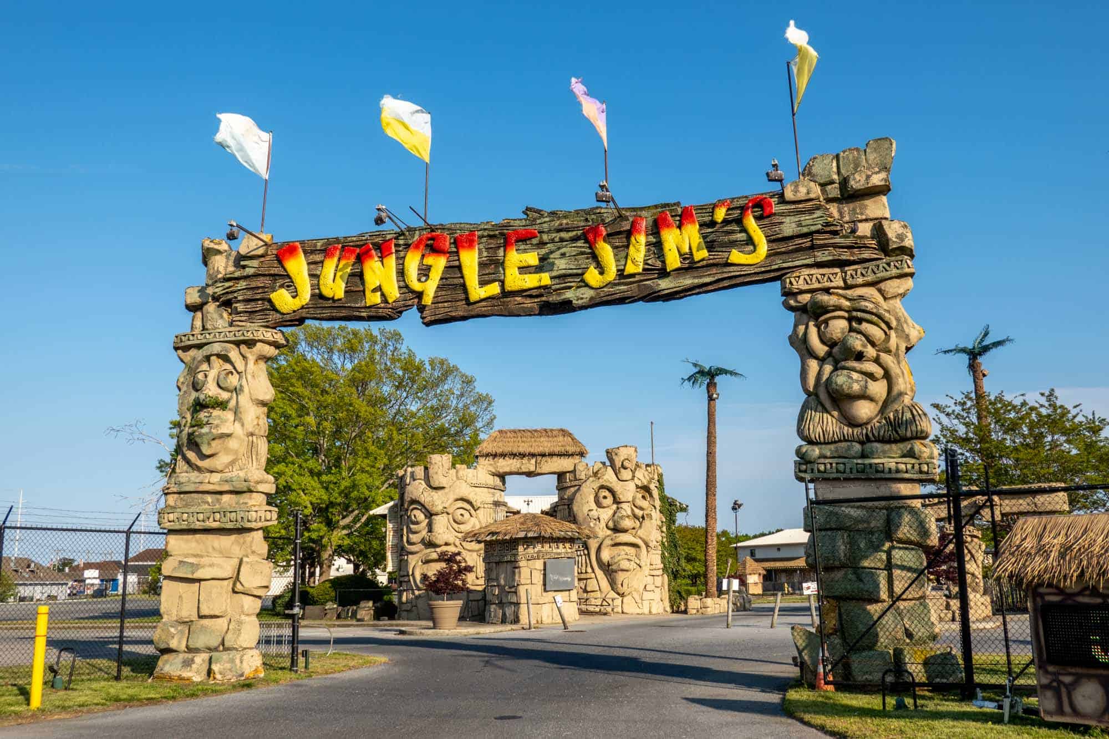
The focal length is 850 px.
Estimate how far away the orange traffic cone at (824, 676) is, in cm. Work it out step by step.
Edges: (822, 658), (819, 690)
Physical size ~ 36.1 cm
Size in the image = sqrt((822 - 819)**2 + (690 - 658)**2) = 32 px
Depth = focal length * physical size / size in the image = 850 * 36.1 / 32 = 958.9 cm
